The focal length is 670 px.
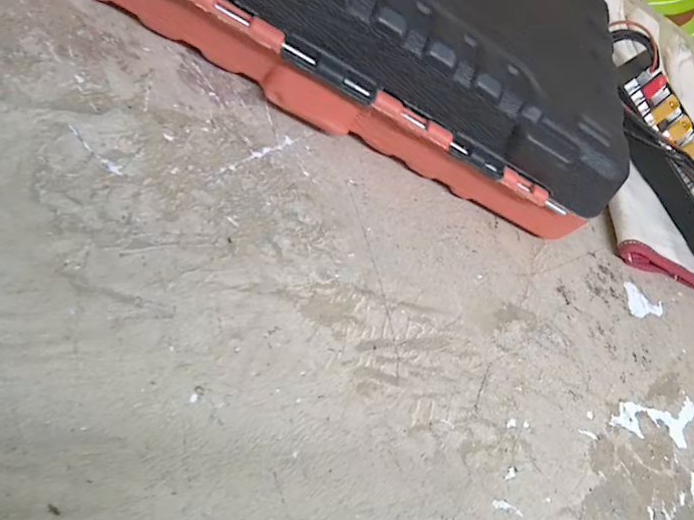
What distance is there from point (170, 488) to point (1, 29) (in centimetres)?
14.2

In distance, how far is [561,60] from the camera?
0.298 meters

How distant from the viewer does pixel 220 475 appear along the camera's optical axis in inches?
7.97

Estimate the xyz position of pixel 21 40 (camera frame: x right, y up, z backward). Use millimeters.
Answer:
(-91, 60, -252)

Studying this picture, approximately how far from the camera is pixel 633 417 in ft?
0.945

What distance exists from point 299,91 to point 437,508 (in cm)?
15.1

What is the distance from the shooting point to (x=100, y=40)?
26.6 centimetres

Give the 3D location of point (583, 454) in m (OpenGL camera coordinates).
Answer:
(0.097, -0.075, -0.263)

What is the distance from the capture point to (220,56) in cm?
27.6

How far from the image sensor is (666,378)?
31.6cm

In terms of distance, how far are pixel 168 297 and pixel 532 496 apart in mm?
137

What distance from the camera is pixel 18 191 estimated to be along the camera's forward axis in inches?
8.84

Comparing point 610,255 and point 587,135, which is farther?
point 610,255

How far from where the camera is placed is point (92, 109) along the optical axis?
0.250m

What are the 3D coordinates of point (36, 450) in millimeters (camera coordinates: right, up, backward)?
(-70, -44, -189)

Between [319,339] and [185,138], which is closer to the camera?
[319,339]

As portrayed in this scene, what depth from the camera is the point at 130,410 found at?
0.203 m

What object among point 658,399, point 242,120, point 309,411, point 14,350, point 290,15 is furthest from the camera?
point 658,399

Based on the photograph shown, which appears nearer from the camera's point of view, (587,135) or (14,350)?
(14,350)

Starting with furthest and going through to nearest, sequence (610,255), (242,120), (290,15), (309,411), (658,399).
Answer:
(610,255), (658,399), (242,120), (290,15), (309,411)

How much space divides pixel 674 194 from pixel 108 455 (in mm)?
316

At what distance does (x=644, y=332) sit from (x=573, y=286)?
0.050m

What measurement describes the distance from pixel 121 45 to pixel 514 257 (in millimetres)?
164
